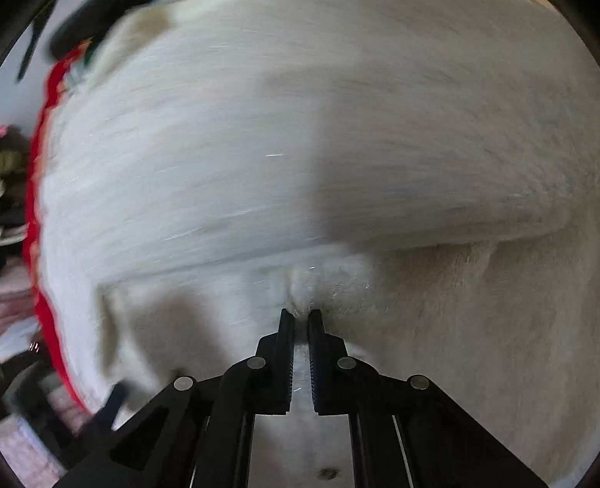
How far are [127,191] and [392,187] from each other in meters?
0.162

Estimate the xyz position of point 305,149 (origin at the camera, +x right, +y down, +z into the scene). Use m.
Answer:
(0.003, -0.046, 0.109)

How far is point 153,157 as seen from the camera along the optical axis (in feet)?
0.393

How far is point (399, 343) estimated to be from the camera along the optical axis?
0.112 m

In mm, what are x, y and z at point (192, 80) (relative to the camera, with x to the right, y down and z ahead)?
(-68, -105, 112)

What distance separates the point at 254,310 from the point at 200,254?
4.3 centimetres

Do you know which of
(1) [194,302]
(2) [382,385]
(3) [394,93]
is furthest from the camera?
(1) [194,302]

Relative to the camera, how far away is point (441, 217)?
10.3 cm

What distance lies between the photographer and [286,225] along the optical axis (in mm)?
114

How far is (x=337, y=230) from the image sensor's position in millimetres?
111

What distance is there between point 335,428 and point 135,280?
0.559ft

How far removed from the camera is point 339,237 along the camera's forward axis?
11.1cm

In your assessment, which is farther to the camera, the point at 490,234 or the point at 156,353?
the point at 156,353

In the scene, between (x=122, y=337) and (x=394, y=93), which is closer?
(x=394, y=93)

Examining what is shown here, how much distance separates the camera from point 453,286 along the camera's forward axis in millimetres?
106

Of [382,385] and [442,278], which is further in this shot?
[442,278]

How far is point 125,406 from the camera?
0.129m

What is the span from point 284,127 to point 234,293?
9.1cm

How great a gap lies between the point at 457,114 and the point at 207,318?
186mm

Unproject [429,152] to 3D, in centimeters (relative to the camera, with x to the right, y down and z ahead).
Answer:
(6.5, -4.7, 10.0)

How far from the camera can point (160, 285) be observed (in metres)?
0.129

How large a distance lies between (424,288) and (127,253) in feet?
0.606

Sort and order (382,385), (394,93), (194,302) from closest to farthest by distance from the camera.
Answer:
(382,385)
(394,93)
(194,302)
